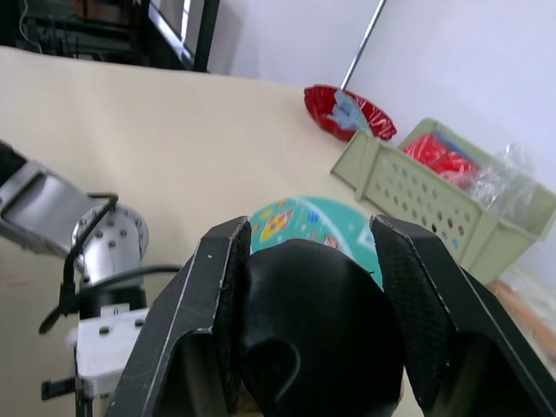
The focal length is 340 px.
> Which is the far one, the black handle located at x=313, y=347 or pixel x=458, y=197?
pixel x=458, y=197
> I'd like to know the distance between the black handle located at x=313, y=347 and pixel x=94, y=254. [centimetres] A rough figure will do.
25cm
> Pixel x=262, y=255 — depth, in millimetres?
83mm
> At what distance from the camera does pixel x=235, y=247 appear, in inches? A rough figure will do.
3in
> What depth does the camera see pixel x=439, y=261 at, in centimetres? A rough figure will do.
7cm
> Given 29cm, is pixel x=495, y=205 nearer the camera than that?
no
